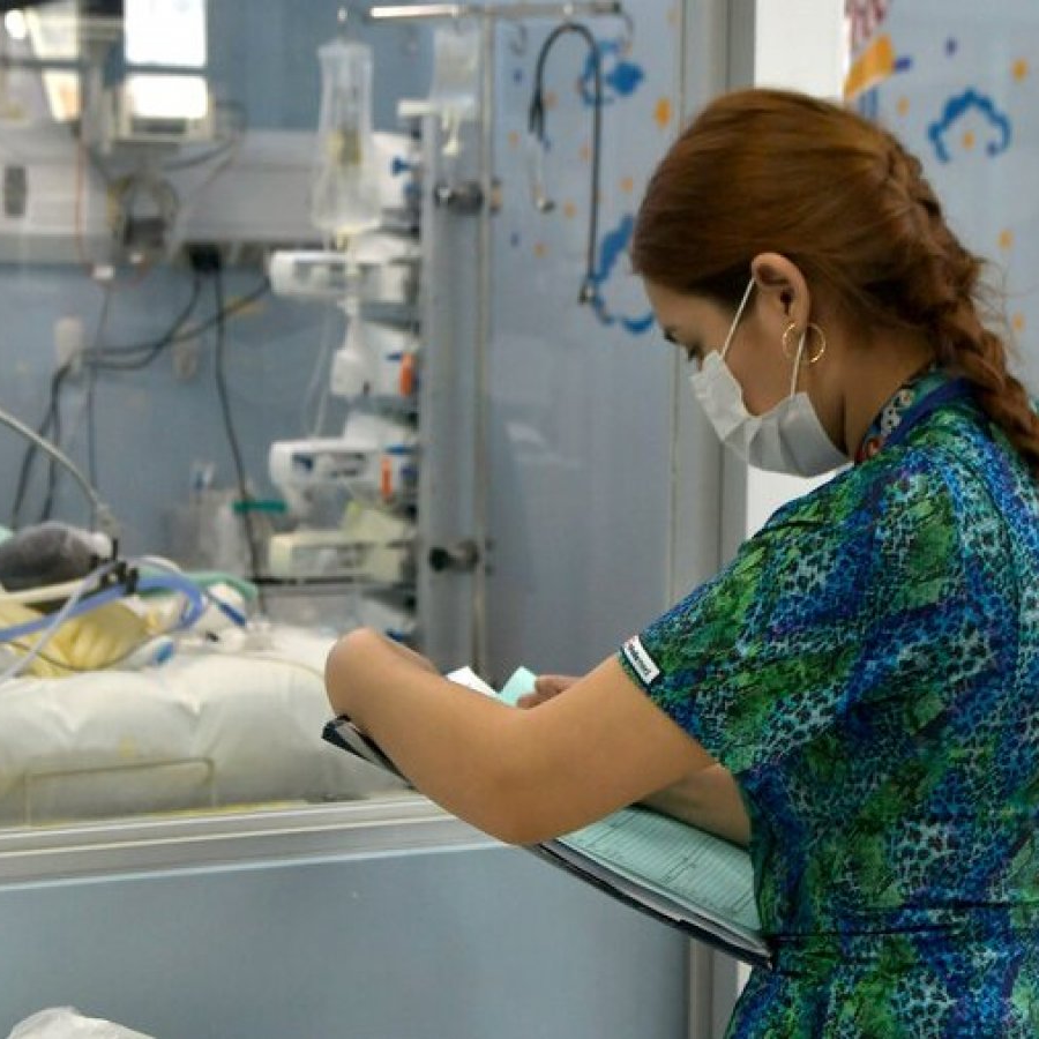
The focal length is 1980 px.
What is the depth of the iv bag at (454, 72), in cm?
324.6
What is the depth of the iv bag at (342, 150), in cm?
328.5
